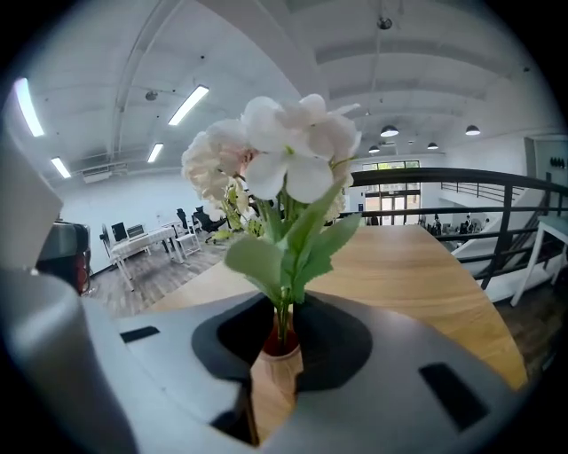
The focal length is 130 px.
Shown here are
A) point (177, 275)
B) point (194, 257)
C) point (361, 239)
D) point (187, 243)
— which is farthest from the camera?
point (187, 243)

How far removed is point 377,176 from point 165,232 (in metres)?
3.096

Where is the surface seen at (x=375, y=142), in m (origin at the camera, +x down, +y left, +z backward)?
(-3.793, -4.172, -4.839)

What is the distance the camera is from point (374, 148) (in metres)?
4.738

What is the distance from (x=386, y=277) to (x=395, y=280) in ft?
0.074

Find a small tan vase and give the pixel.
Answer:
(277, 373)

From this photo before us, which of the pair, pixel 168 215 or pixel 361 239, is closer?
pixel 361 239

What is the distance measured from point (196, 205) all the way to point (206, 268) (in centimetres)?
446.2

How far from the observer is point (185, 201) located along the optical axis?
4.886 metres

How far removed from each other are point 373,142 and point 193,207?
340.62 inches

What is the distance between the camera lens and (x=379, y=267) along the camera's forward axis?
12.41 inches

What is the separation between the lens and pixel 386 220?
21.407 feet

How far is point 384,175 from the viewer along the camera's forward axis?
1.986ft

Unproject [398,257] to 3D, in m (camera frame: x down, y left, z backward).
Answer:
(0.098, -0.343, -0.328)

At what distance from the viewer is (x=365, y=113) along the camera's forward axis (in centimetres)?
353.2

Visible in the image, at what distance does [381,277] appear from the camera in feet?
0.902

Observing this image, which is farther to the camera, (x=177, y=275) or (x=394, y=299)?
(x=177, y=275)

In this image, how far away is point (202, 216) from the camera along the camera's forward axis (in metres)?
3.377
